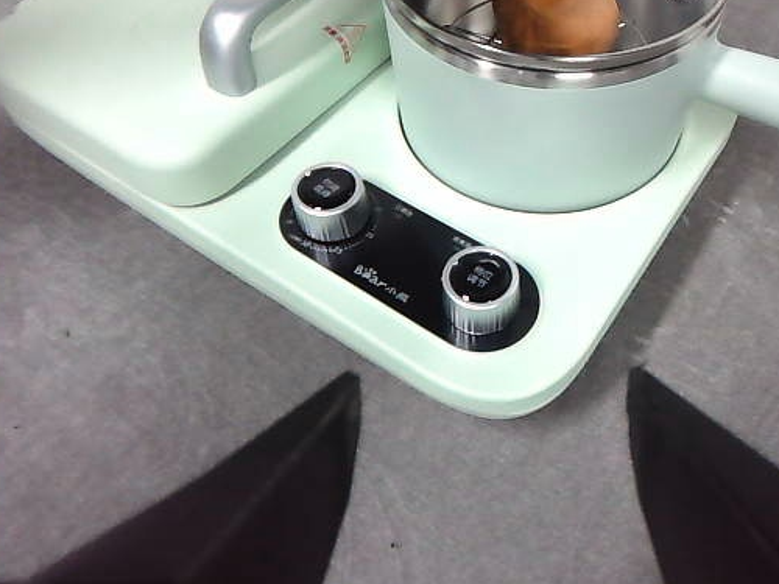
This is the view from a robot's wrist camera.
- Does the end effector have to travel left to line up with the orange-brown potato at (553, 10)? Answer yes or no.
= no
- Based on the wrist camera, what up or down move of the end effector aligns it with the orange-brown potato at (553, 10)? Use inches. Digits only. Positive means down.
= -1.9
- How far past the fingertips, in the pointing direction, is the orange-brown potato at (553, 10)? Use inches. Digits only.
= 8.8
